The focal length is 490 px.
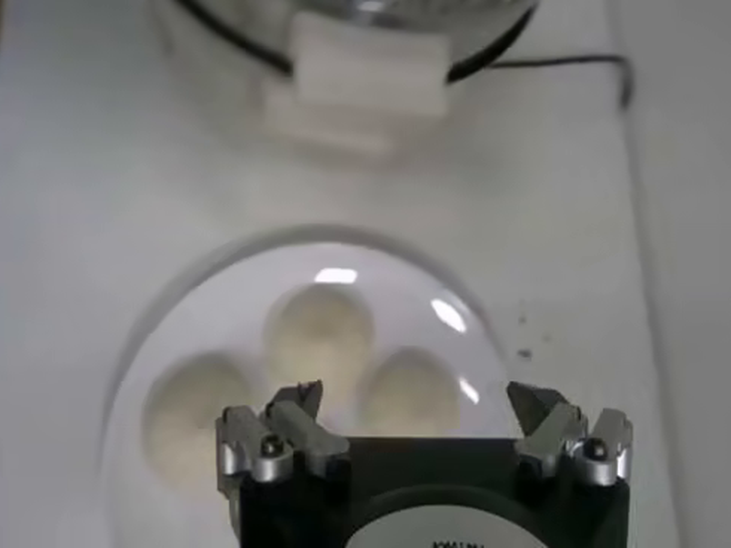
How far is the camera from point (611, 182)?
1.501 feet

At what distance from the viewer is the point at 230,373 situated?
36.5cm

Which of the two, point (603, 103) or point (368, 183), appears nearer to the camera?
point (368, 183)

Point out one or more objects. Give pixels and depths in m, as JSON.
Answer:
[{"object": "plate", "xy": [232, 291], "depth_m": 0.367}]

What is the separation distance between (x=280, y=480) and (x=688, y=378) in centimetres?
44.7

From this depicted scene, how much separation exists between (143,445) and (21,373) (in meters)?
0.106

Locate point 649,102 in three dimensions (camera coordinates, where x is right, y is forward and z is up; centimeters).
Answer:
(28.9, 47.7, 17.5)

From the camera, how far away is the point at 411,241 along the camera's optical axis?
414 mm

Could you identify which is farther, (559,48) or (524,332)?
(559,48)

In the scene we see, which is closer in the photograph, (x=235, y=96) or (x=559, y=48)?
(x=235, y=96)

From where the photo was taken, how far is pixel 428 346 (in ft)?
1.312

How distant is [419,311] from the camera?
1.317ft

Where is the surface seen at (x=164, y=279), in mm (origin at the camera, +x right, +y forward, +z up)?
(-153, 381, -4)

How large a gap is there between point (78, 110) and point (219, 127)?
10.5 cm

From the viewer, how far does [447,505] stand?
130mm

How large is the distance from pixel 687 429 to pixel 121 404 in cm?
48.5

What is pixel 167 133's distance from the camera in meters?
0.398

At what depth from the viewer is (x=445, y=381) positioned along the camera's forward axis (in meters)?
0.399
